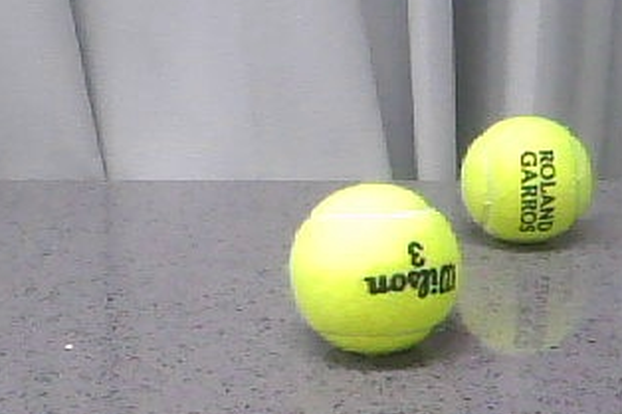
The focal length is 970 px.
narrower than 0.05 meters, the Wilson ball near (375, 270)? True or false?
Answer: false
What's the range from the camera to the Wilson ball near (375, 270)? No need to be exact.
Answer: about 36 centimeters
